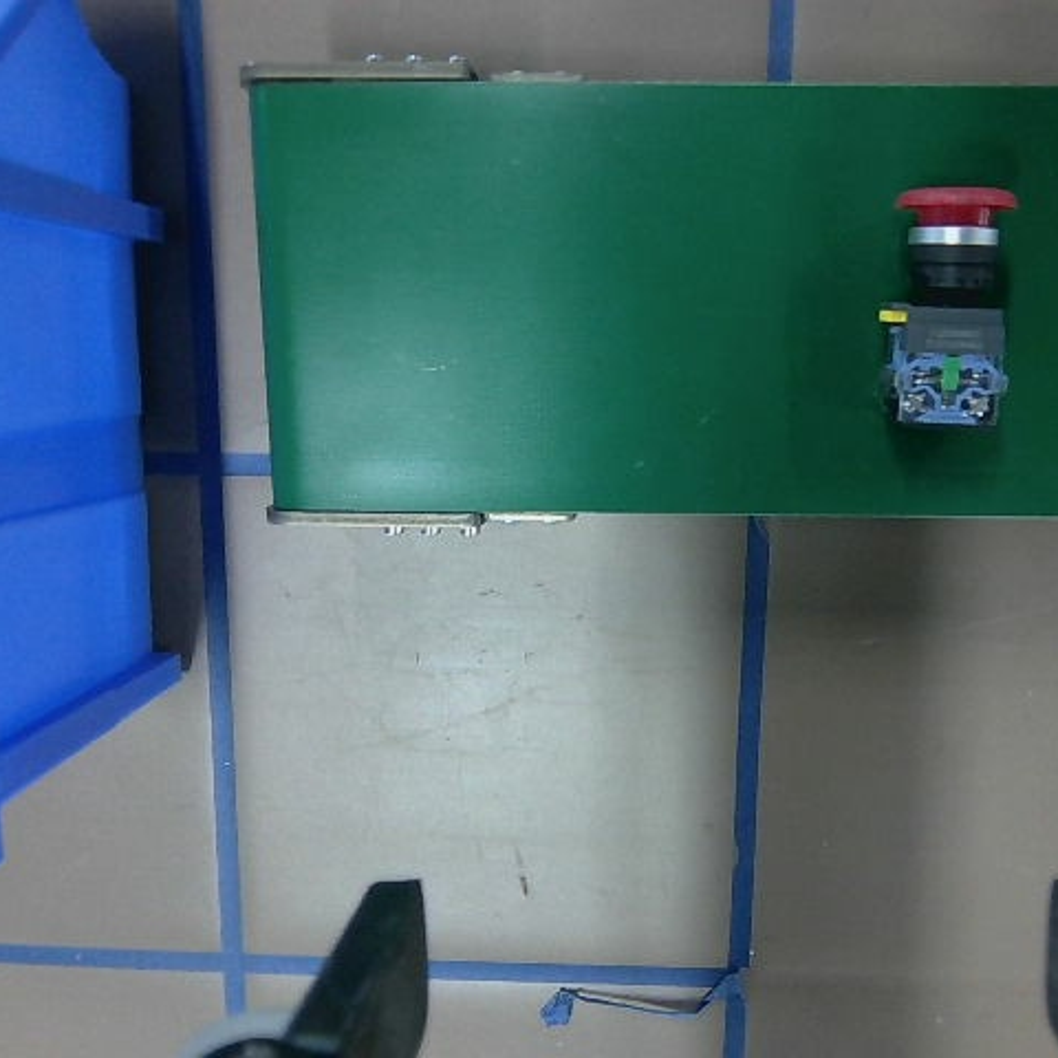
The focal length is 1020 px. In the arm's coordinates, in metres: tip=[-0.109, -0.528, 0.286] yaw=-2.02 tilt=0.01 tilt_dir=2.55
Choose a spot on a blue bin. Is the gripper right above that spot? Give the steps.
Blue bin: pixel (56, 662)
Going straight down, the gripper lands at: (701, 579)
Error right in the image: about -0.242 m
Error up in the image: about -0.012 m
Image right, in the arm's axes = (cos(yaw), sin(yaw)) = (cos(-2.02), sin(-2.02)) = (-0.434, -0.901)
Image up, in the arm's axes = (-sin(yaw), cos(yaw)) = (0.901, -0.434)
Move = error right * image right + error up * image up = -0.242 * (-0.434, -0.901) + (-0.012) * (0.901, -0.434) = (0.094, 0.223) m
Goal = tip + move = (-0.109, -0.528) + (0.094, 0.223) = (-0.015, -0.305) m
Length of the move = sqrt(0.094^2 + 0.223^2) = 0.242 m
Lined up (within 0.02 m)? 0.242 >= 0.02, so no
